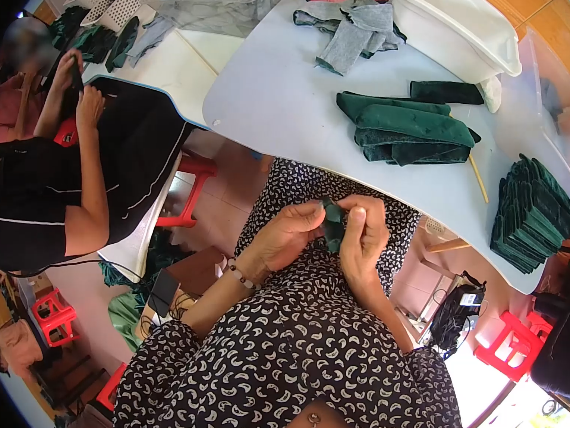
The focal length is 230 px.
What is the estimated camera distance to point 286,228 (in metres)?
0.289

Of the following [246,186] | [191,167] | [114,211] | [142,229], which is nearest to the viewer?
[114,211]

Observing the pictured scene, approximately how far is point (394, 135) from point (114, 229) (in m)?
0.669

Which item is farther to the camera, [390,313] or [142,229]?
[142,229]

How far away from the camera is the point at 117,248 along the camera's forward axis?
2.163ft

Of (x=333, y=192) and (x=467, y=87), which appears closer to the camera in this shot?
(x=467, y=87)

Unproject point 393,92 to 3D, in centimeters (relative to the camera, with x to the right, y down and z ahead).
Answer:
(16.3, -18.9, 29.0)

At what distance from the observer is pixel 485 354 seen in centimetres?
82.7

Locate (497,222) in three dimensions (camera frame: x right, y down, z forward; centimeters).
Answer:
(36.1, 1.6, 26.7)

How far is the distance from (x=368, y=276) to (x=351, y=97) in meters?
0.249

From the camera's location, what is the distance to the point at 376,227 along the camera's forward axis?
26.9cm

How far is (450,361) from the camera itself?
95.4cm

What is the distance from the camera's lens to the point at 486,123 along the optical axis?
0.907 ft

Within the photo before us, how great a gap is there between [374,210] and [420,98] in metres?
0.199

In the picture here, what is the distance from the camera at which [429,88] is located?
0.271 meters

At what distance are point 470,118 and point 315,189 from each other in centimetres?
39.1

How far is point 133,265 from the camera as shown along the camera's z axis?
0.664 meters

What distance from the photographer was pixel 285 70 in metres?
0.298

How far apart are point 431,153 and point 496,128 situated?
0.666 ft

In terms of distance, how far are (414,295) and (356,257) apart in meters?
0.988

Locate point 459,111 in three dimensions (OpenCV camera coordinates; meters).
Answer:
(0.299, -0.182, 0.285)

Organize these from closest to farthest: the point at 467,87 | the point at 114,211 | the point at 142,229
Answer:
the point at 467,87
the point at 114,211
the point at 142,229

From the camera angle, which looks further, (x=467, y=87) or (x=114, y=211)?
(x=114, y=211)
